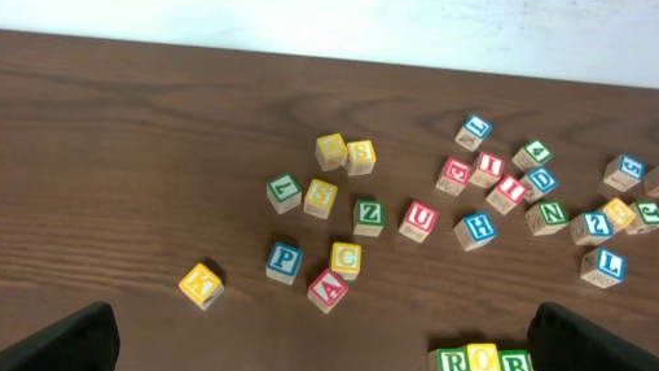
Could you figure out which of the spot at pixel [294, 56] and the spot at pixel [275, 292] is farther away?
spot at pixel [294, 56]

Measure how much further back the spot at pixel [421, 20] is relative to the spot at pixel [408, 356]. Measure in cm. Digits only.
12.5

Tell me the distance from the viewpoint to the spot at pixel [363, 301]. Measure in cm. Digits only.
45.2

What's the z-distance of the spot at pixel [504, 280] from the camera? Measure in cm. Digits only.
47.9

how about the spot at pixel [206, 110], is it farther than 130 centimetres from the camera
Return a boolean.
False

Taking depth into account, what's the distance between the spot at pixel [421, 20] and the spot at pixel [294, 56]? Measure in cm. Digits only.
18.4

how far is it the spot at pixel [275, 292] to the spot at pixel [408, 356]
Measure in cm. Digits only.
15.1

